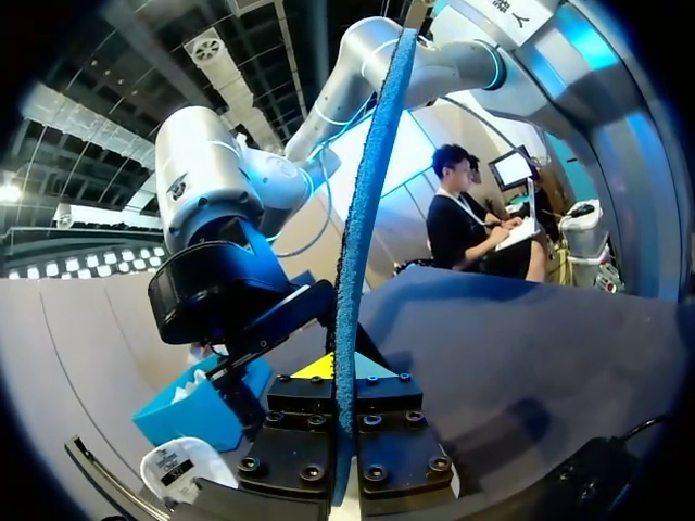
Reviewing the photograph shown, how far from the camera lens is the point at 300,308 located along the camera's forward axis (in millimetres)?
163

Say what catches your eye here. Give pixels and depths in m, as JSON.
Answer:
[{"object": "insole", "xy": [361, 250], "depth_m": 0.071}]

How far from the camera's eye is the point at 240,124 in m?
3.793

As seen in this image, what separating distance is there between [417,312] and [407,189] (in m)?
1.770

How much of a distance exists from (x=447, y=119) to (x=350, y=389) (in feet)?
9.240

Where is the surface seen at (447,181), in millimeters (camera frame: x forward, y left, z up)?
(1161, -585, 479)

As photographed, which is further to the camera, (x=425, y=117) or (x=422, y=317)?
(x=425, y=117)

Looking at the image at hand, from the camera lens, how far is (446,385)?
0.252 m

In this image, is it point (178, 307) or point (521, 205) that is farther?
point (521, 205)

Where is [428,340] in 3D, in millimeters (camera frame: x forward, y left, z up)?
(384, -150, -136)

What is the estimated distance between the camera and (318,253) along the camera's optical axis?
2304mm

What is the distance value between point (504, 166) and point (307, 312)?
8.470 feet

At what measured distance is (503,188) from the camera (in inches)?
78.12

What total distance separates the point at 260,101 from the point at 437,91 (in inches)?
198.50

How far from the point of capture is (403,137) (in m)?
1.489

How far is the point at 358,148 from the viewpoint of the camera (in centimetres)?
168.8

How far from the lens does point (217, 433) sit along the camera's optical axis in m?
0.297

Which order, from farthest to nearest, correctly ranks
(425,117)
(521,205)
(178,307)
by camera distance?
(425,117) > (521,205) > (178,307)
